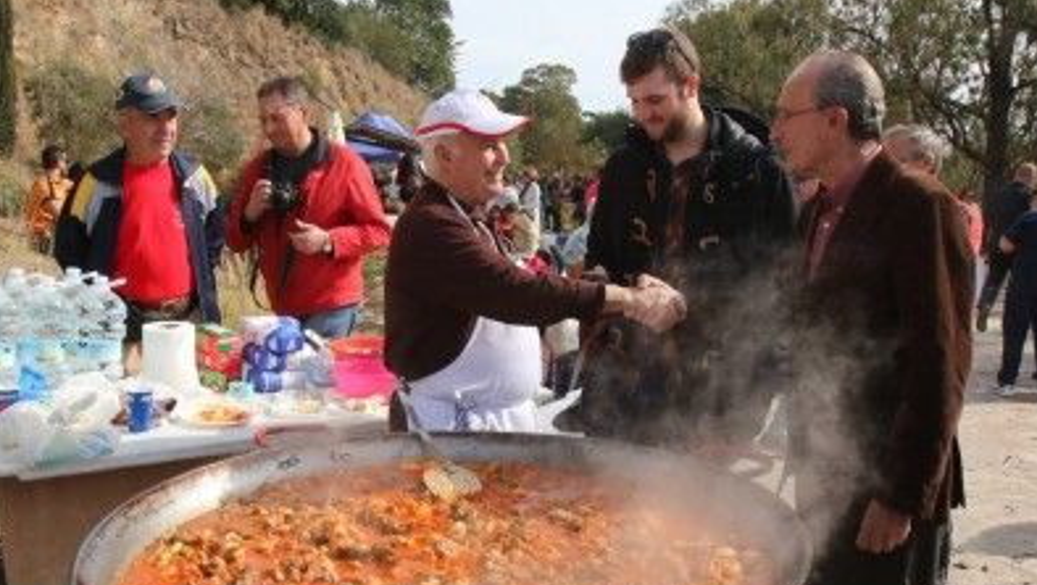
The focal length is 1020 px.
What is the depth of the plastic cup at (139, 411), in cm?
356.8
